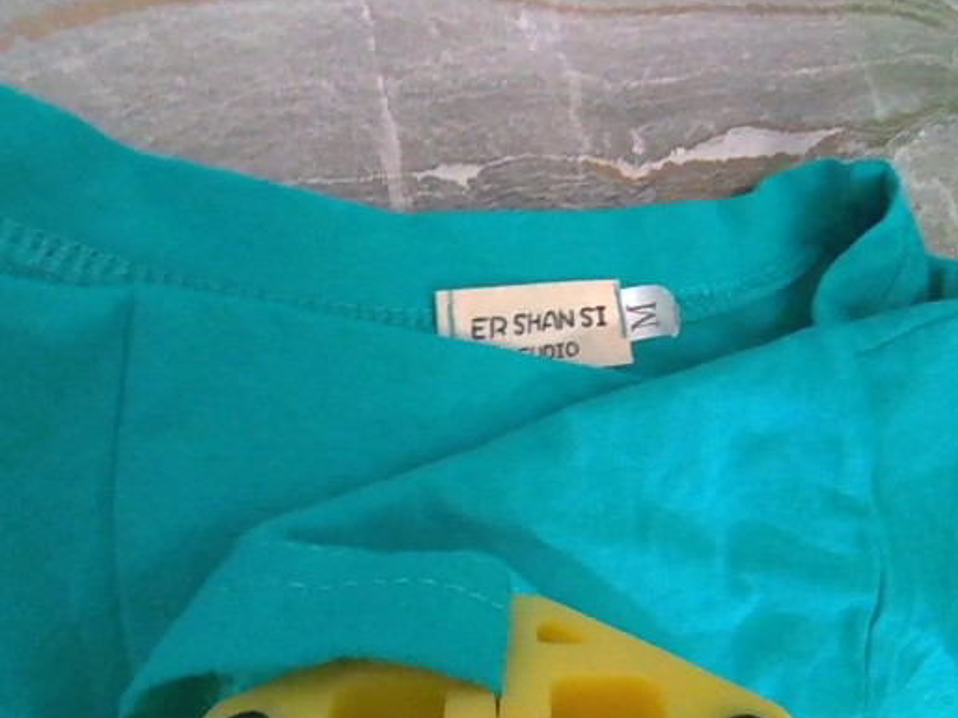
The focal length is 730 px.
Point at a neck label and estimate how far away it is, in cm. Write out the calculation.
Pixel: (533, 325)
Endpoints: (558, 282), (558, 359)
Size in the image = 359 - 282 = 77 px
Physical size: about 1.4 cm
Distance from the camera = focal length * physical size / size in the image = 730 * 1.4 / 77 = 13.3 cm
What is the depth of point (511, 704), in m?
0.065
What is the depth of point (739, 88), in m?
0.160
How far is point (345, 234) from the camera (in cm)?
11.1
